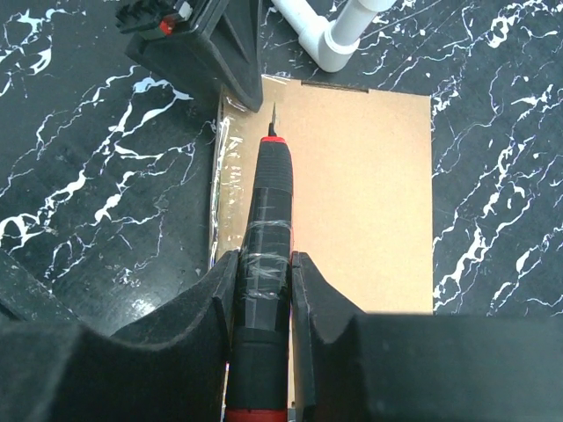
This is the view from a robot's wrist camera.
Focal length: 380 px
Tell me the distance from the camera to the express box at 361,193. About 31.3 cm
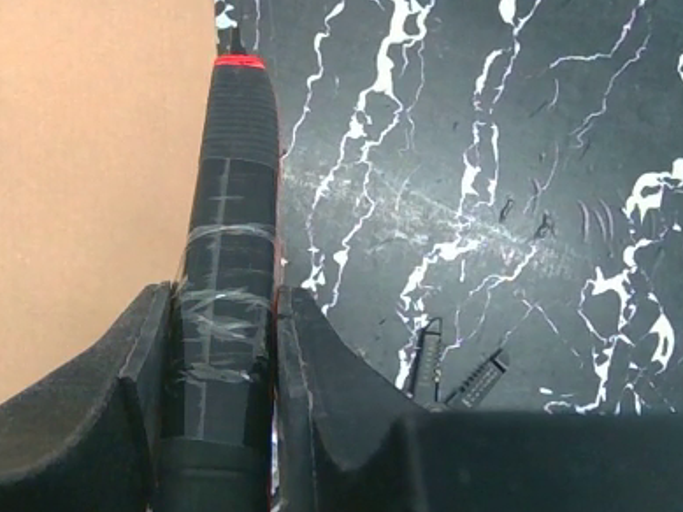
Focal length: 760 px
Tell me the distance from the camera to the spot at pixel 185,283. About 13.4 cm
